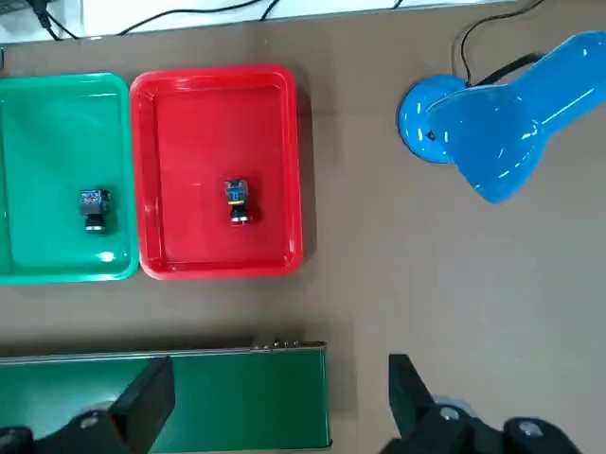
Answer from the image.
does point [93, 288] sit further than 27 centimetres away from the lens -> yes
How far does the camera sit from point [189, 298]? Round it. Reply in plain English. -> The distance between the lens and point [189, 298] is 62 centimetres.
How far is point [399, 82] from me, looking through this camera? Round it. Reply in plain English. -> In this image, the depth of point [399, 82] is roughly 59 centimetres.
